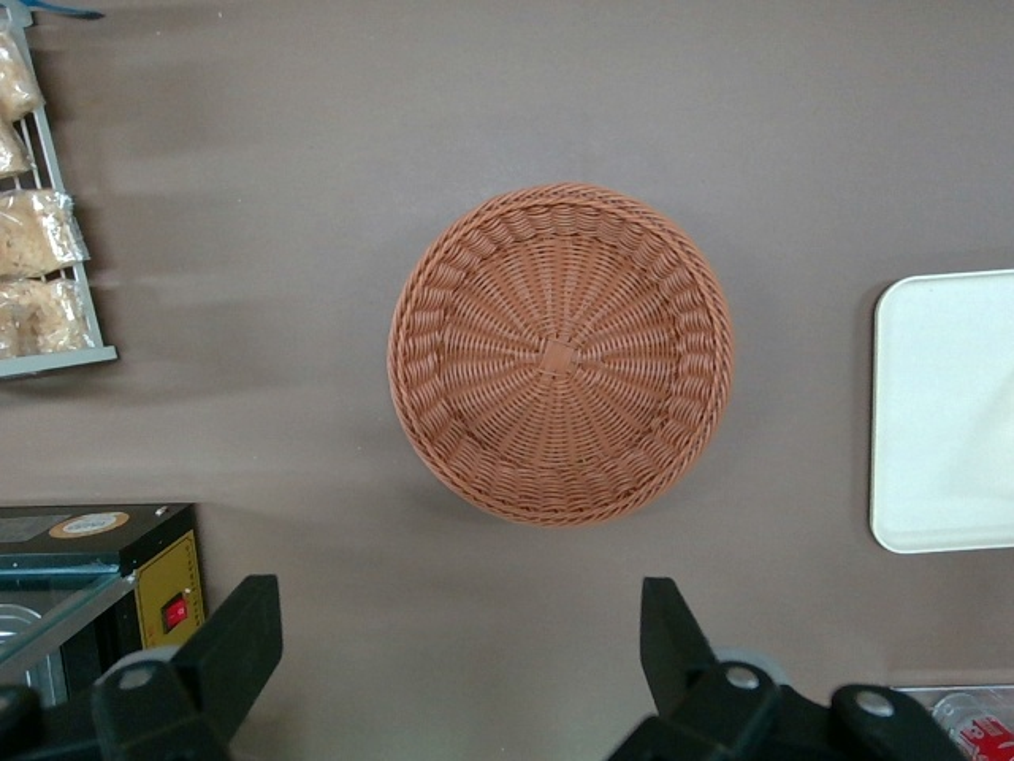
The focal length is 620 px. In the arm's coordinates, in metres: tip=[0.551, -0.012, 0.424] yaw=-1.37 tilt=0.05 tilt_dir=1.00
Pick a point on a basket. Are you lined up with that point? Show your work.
Basket: at (561, 344)
Where the gripper would land: (511, 386)
Error right in the image ≈ 0.047 m
Error up in the image ≈ 0.038 m
Image right, in the arm's axes = (cos(yaw), sin(yaw)) = (cos(-1.37), sin(-1.37)) = (0.199, -0.980)
Image up, in the arm's axes = (-sin(yaw), cos(yaw)) = (0.980, 0.199)
Move = error right · image right + error up · image up = 0.047 · (0.199, -0.980) + 0.038 · (0.980, 0.199) = (0.047, -0.038) m
New position = tip + move = (0.551, -0.012) + (0.047, -0.038) = (0.598, -0.050) m
Length of the move = √(0.047² + (-0.038)²) = 0.060 m
Lined up (within 0.02 m)? 0.060 ≥ 0.02, so no
